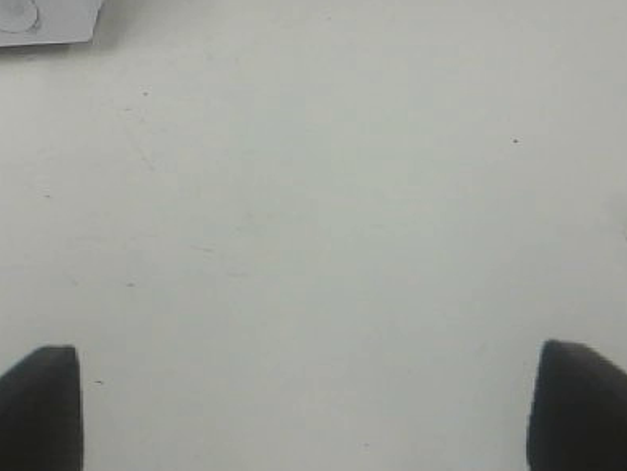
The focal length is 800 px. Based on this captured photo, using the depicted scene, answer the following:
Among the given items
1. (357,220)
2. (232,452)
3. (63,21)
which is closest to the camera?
(232,452)

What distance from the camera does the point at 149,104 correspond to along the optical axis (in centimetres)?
49.9

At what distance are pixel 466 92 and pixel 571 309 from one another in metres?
0.162

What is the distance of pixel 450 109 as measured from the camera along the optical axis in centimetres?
49.2

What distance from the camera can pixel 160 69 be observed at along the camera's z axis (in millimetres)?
519

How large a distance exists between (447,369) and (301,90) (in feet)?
0.680

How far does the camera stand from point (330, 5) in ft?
1.821

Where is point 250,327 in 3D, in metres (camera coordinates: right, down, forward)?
(-0.032, 0.046, 0.403)

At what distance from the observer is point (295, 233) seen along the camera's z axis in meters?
0.437

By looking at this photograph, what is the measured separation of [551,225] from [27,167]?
301 millimetres

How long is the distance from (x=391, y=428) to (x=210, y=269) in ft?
0.412

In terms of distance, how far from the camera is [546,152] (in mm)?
469

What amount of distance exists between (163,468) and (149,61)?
27.4 cm

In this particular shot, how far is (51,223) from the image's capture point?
0.445 m

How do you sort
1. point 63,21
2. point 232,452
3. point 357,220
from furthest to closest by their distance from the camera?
1. point 63,21
2. point 357,220
3. point 232,452

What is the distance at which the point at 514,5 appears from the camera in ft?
1.808

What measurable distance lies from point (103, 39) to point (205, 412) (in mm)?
284

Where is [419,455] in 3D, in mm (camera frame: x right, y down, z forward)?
(47, 98, 364)

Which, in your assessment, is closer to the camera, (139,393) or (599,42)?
(139,393)

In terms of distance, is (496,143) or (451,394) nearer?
(451,394)

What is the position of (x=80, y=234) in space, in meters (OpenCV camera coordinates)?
(-0.128, -0.001, 0.440)

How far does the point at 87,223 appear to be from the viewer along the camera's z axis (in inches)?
17.51

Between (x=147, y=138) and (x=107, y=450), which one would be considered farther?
(x=147, y=138)
